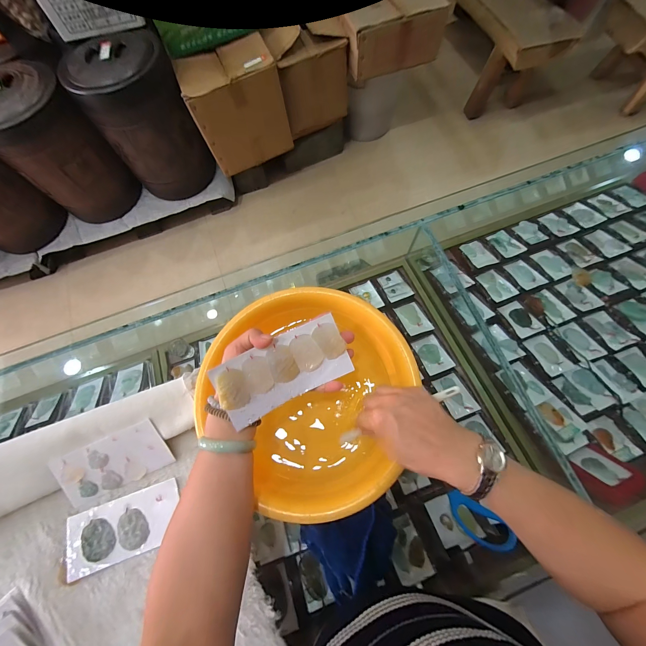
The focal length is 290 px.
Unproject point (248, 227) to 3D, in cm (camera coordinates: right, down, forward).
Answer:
(-42.4, -54.4, 163.6)

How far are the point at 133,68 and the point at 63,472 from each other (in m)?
1.385

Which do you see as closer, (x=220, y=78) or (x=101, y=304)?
(x=220, y=78)

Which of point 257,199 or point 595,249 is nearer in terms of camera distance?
point 595,249

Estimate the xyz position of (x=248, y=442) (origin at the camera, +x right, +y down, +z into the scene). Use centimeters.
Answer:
(-8.5, 13.7, 33.0)

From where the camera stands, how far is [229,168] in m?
1.432

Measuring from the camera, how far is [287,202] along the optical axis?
1650mm

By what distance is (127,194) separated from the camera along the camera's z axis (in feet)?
4.770

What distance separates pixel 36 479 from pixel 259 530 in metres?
0.325

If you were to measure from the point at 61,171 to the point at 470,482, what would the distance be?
1794mm

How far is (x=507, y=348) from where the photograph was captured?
554 millimetres

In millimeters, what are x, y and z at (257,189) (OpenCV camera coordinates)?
(-382, -774, 1677)

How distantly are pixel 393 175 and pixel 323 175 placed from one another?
1.316ft

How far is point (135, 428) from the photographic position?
0.412 m

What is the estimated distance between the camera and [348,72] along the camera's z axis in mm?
1347

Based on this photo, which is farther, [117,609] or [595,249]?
[595,249]

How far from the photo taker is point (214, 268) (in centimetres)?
158.9

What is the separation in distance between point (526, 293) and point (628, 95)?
80.39 inches

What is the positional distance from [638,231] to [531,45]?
1.310m

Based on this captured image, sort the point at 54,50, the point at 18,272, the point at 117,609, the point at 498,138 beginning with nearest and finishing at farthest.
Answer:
the point at 117,609, the point at 54,50, the point at 18,272, the point at 498,138

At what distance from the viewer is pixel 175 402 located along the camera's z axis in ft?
1.369

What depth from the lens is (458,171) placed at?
1642 mm

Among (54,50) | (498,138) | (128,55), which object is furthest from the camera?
(498,138)
